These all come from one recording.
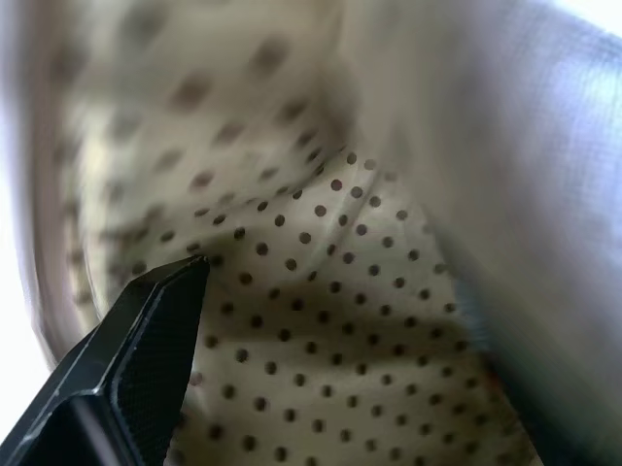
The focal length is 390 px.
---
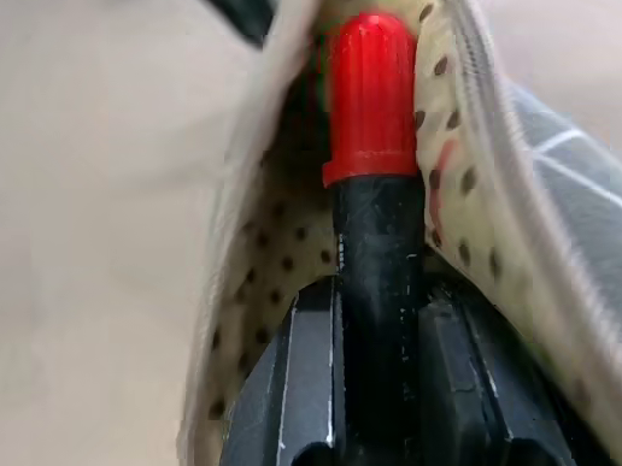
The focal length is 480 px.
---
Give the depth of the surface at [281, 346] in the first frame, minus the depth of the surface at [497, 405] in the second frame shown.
3.9 cm

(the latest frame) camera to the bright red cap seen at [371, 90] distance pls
about 8.8 cm

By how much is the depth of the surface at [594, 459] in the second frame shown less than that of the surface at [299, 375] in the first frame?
4.0 cm

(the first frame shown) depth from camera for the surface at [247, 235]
about 9.9 cm

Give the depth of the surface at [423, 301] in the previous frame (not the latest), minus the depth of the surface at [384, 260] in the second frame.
2.2 cm

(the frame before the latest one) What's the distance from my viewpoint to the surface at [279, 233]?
about 10.2 cm

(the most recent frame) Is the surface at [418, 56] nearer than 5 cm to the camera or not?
no

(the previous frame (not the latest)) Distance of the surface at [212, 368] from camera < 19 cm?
yes

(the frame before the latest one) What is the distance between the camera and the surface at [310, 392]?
about 9.9 cm

